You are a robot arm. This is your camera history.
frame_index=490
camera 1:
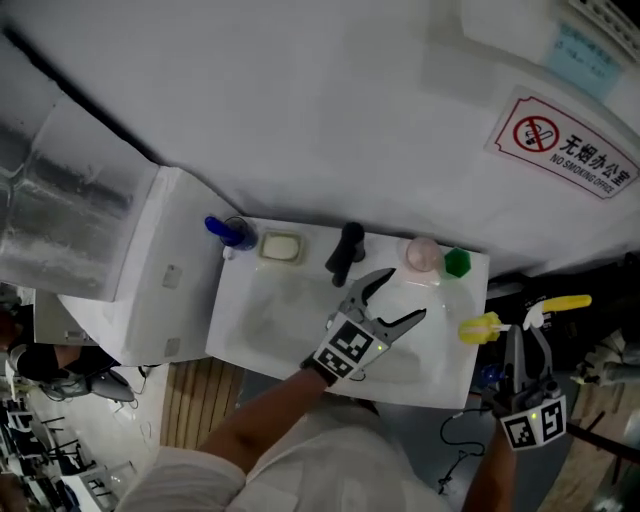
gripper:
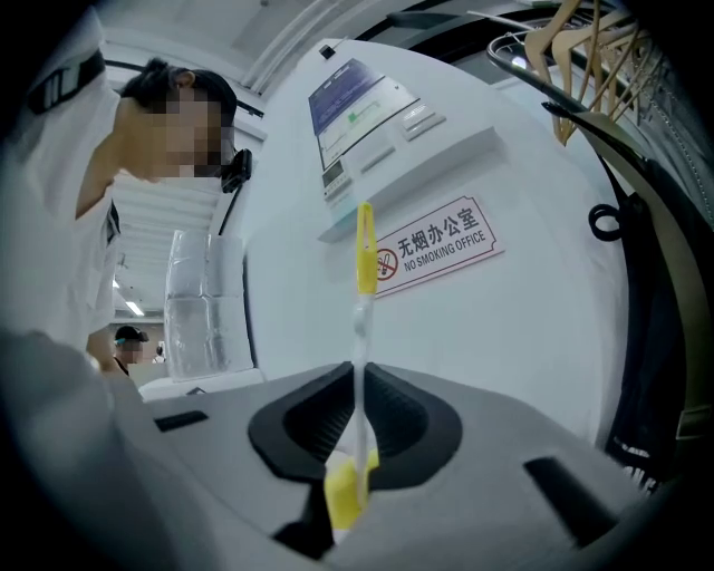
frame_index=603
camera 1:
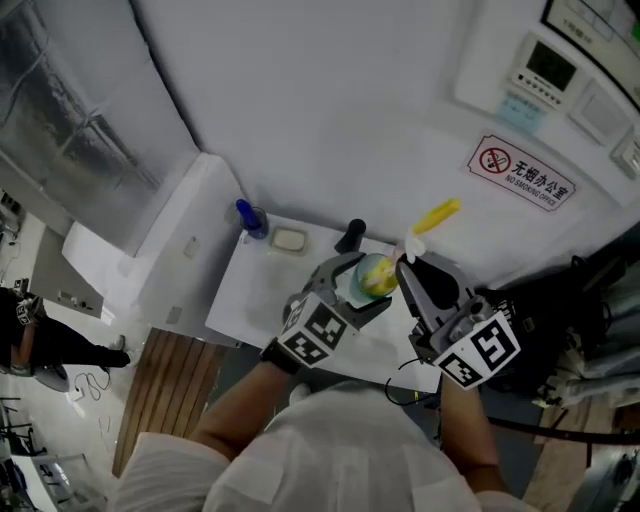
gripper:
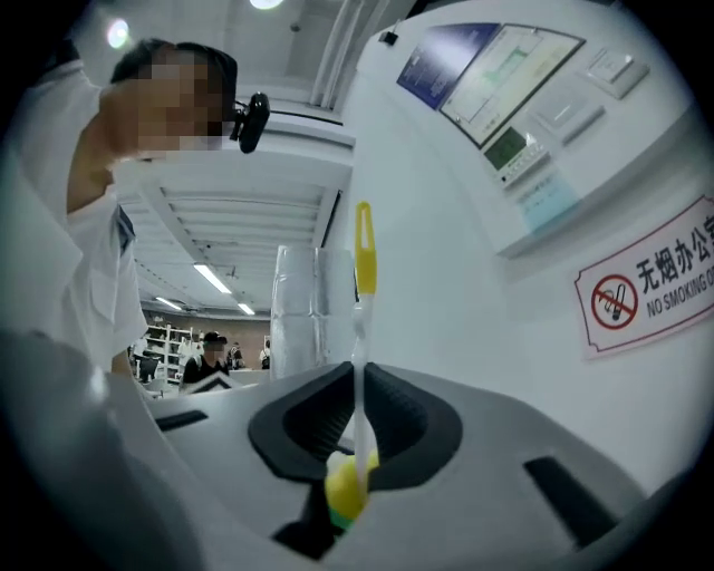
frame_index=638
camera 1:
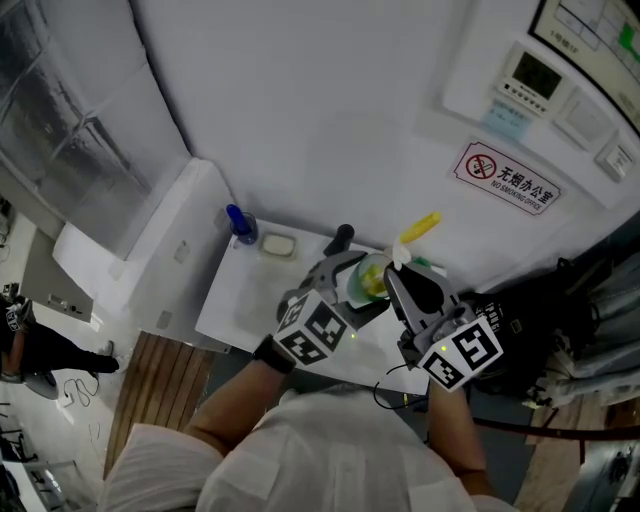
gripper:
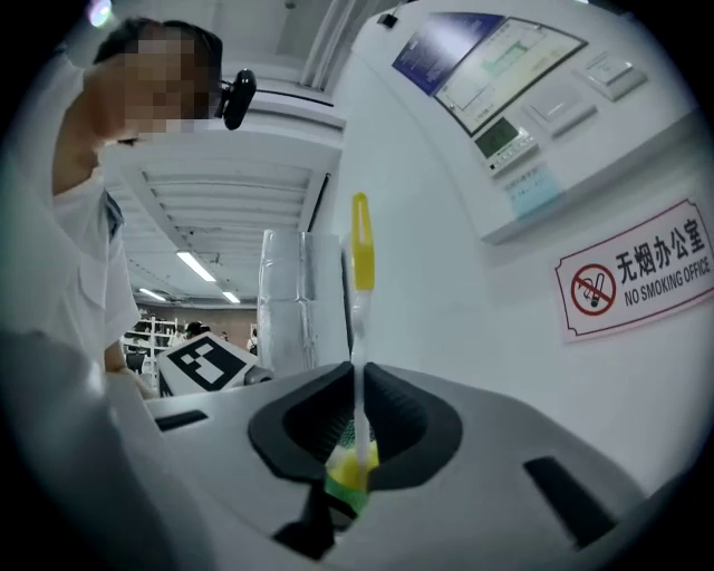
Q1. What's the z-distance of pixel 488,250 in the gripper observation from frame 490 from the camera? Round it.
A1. approx. 22 centimetres

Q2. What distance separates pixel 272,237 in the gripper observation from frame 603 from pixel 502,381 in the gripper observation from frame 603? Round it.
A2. approx. 255 centimetres

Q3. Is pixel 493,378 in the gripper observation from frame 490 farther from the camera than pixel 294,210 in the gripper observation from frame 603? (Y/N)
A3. N

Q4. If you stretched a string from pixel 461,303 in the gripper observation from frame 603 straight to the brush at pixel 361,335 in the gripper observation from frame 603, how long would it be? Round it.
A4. approx. 28 centimetres

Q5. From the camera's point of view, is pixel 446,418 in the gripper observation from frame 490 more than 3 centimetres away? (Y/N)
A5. Y

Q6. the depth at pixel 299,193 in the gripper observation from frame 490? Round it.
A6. approx. 56 centimetres

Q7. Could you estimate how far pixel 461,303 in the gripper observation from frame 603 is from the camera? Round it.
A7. approx. 31 centimetres

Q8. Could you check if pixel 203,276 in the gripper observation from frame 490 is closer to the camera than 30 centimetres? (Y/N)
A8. N

